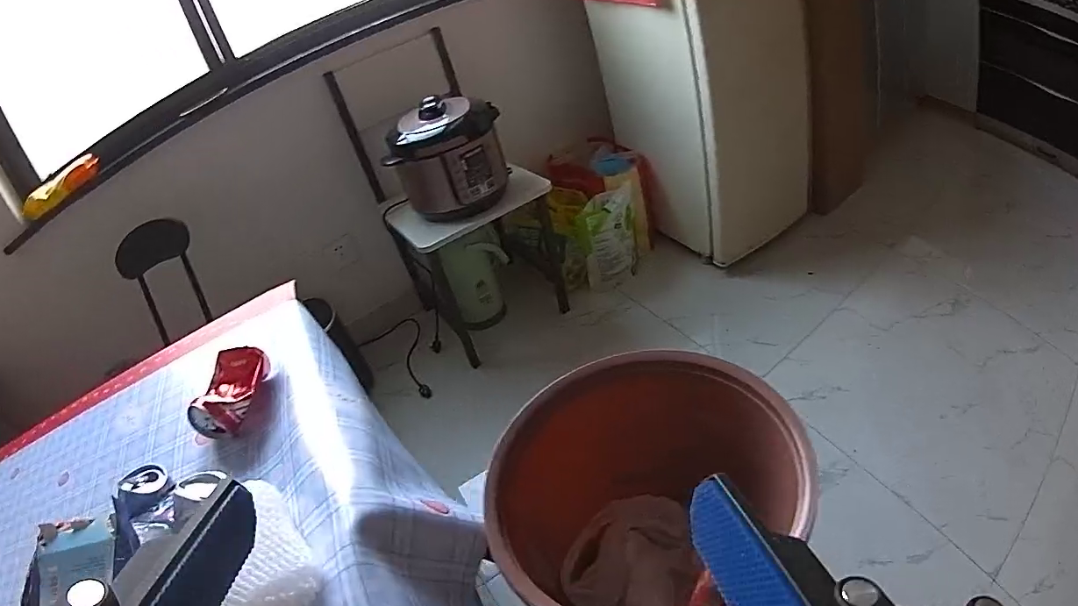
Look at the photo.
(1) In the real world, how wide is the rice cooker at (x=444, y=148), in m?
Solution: 0.275m
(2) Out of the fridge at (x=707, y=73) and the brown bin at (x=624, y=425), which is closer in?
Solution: The brown bin
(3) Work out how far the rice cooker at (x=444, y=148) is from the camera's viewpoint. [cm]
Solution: 119.4cm
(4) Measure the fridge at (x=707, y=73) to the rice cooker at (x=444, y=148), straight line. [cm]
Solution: 68.0cm
